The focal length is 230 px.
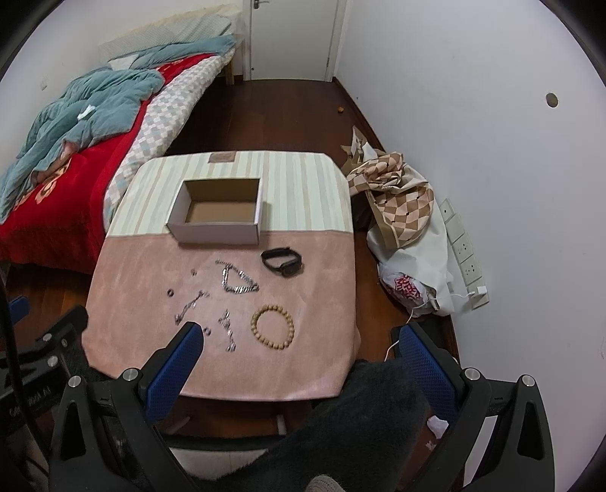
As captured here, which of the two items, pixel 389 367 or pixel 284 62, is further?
pixel 284 62

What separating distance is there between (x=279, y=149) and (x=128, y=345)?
1309 mm

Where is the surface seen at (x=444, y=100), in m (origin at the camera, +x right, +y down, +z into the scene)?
(0.599, -0.660, 0.675)

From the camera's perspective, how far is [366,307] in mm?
894

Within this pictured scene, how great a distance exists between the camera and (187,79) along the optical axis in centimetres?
87.8

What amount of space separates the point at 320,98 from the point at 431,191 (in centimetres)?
157.7

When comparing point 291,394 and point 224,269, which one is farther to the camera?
point 224,269

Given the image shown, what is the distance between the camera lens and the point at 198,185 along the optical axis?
0.47m

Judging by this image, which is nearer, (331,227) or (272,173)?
(331,227)

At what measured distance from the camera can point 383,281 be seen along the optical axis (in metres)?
0.89

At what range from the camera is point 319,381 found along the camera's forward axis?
0.36 meters

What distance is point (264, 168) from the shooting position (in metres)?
0.58

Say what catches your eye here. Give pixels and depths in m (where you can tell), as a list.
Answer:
- black wristband (282, 261): 0.456 m
- open cardboard box (217, 213): 0.495 m
- small table (311, 265): 0.460 m
- wall power strip (466, 257): 0.728 m
- wooden bead bracelet (272, 327)
- silver chain necklace (237, 281)

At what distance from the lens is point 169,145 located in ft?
2.28

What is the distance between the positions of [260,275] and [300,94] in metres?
2.03

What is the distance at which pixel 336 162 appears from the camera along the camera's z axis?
1.31m

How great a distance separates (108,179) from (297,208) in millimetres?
558

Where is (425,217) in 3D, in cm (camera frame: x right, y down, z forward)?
(46.9, -15.1, 79.2)
